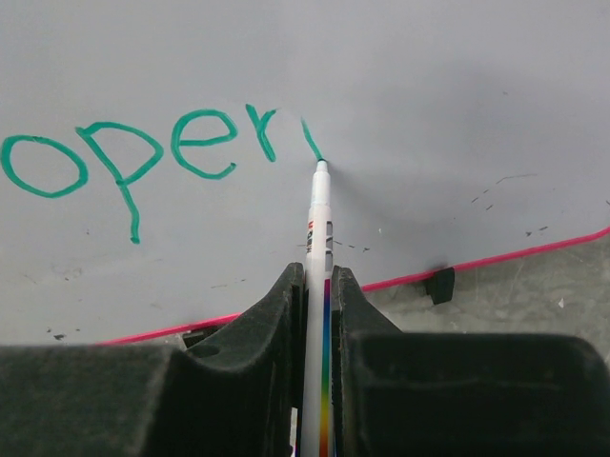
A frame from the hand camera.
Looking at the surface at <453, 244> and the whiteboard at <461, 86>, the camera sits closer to the whiteboard at <461, 86>.
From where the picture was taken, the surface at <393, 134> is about 18.9cm away.
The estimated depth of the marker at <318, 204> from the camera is 16.8cm.
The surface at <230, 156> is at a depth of 18.5cm.
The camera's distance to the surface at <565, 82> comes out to 17.9cm.
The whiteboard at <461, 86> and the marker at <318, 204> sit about 8.2cm from each other.
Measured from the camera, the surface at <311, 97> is 17.0cm away.
